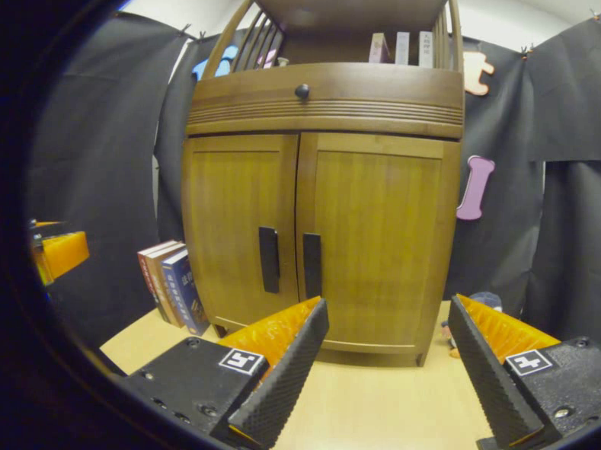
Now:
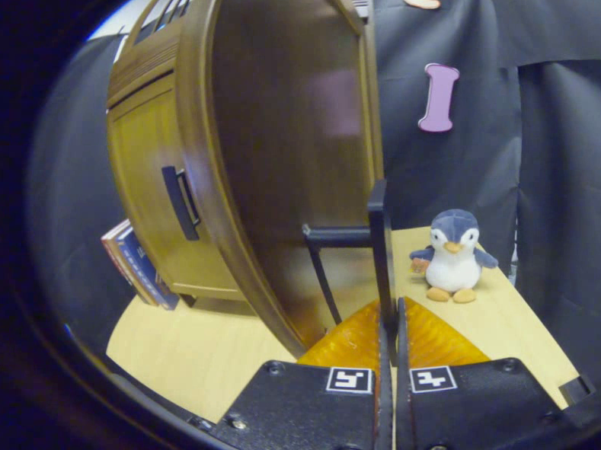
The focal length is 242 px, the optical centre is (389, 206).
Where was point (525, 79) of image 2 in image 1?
[551, 174]
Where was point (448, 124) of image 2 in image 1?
[478, 213]
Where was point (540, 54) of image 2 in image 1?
[568, 152]
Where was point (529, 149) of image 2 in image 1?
[544, 238]
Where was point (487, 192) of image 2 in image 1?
[502, 274]
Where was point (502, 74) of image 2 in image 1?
[531, 166]
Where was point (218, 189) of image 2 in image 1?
moved
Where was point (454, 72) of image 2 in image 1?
[491, 165]
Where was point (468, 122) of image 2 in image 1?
[495, 211]
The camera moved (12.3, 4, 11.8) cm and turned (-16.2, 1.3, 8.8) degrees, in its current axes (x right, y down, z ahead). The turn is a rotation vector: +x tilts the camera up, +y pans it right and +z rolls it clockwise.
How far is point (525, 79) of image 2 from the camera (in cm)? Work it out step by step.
Same point in image 1: (551, 174)
Lens distortion: too large to triangulate
Depth ≈ 70.4 cm
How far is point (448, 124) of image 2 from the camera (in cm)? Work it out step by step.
Same point in image 1: (478, 213)
Lens distortion: too large to triangulate
Depth ≈ 84.6 cm
